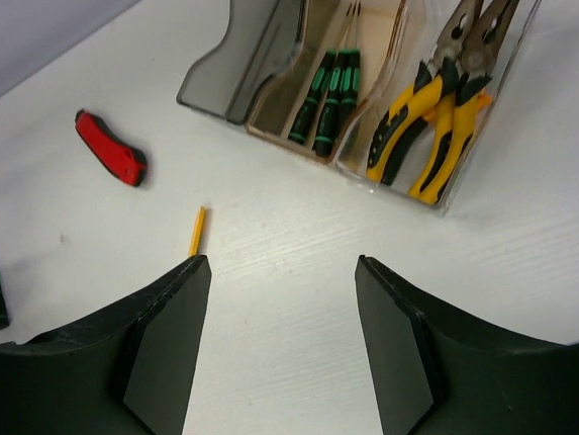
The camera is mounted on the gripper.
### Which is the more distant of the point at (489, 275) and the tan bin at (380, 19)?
tan bin at (380, 19)

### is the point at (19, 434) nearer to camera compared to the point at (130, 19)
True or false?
true

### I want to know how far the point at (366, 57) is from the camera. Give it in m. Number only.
0.347

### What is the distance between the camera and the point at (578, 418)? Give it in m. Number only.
0.042

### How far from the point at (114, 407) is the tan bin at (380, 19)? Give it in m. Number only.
0.364

